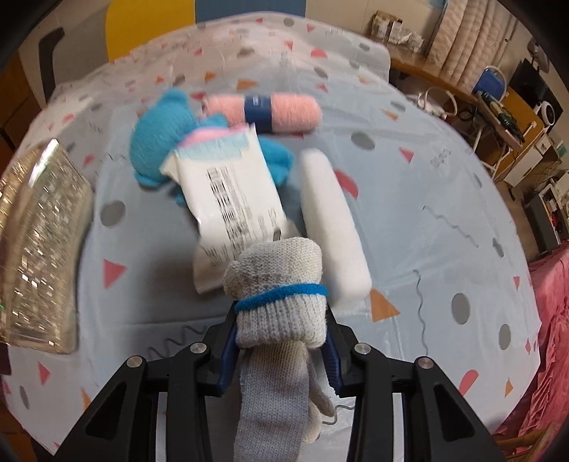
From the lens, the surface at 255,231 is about 5.9 inches away.
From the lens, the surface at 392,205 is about 7.6 inches away.
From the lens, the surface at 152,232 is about 6.5 inches away.
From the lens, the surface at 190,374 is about 2.4 inches away.
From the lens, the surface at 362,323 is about 5.8 inches away.
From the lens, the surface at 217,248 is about 5.6 inches away.
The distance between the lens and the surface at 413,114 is 11.0 inches.
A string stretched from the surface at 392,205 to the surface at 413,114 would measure 9.8 inches.
